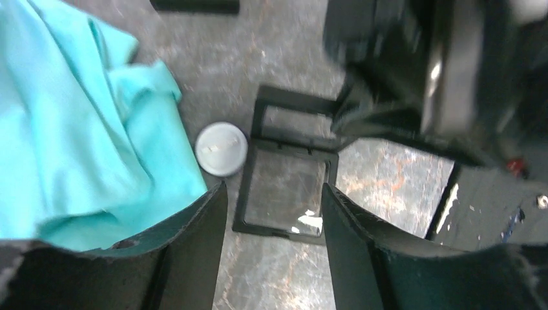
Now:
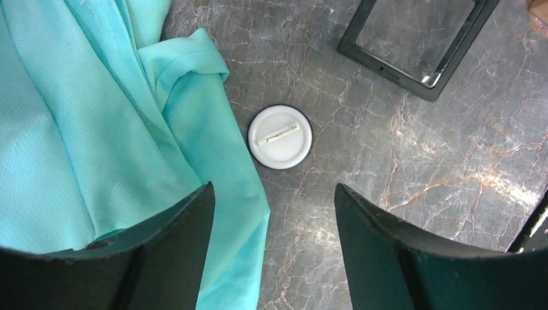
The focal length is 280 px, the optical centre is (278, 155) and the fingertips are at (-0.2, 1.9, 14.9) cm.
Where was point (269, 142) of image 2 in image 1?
[211, 151]
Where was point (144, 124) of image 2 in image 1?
[106, 130]
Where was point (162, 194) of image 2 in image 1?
[115, 187]
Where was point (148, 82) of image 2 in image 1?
[113, 97]
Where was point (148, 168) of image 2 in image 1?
[105, 165]
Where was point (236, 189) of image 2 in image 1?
[183, 189]
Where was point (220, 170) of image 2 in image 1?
[170, 172]
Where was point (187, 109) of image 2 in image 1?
[144, 119]
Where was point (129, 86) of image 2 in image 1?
[97, 99]
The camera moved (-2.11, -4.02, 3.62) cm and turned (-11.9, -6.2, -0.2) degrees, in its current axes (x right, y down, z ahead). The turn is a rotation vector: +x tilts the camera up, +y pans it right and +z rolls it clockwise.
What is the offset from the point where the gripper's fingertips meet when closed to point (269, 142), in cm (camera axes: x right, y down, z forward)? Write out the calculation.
In image 1: (211, 151)
Lens distortion: small
Without the rotation = (211, 151) rotated by (11.9, 6.2, 0.2) degrees = (241, 92)
Disparity in y = 92 − 142 = -50 px
Pixels from centre = 92 − 155 = -63 px
Depth = (focal length × move down − pixels from centre × move ahead) ÷ disparity = (280 × (-4.02) − (-63) × 3.62) ÷ (-50) = (-1125.6 − (-228.06)) ÷ (-50) = -897.54 ÷ (-50) = 18.0 cm
Right of the camera = (x − centre x) × depth ÷ focal length = (269 − 278) × 18.0 ÷ 280 = -0.6 cm
Down from the camera = (y − centre y) × depth ÷ focal length = (142 − 155) × 18.0 ÷ 280 = -0.8 cm
Offset = (right, down, depth) − fingertips = (-0.6, -0.8, 18.0) − (-0.2, 1.9, 14.9) = (-0.4, -2.7, 3.1) cm
Between the fingers? no
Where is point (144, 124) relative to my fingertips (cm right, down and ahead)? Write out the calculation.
In image 1: (106, 130)
Lens distortion: small
Without the rotation = (106, 130) rotated by (11.9, 6.2, 0.2) degrees = (140, 72)
Disparity in y = 72 − 124 = -52 px
Pixels from centre = 72 − 155 = -83 px
Depth = (focal length × move down − pixels from centre × move ahead) ÷ disparity = (280 × (-4.02) − (-83) × 3.62) ÷ (-52) = (-1125.6 − (-300.46)) ÷ (-52) = -825.14 ÷ (-52) = 15.9 cm
Right of the camera = (x − centre x) × depth ÷ focal length = (144 − 278) × 15.9 ÷ 280 = -7.6 cm
Down from the camera = (y − centre y) × depth ÷ focal length = (124 − 155) × 15.9 ÷ 280 = -1.8 cm
Offset = (right, down, depth) − fingertips = (-7.6, -1.8, 15.9) − (-0.2, 1.9, 14.9) = (-7.4, -3.7, 1.0) cm
Between the fingers? no
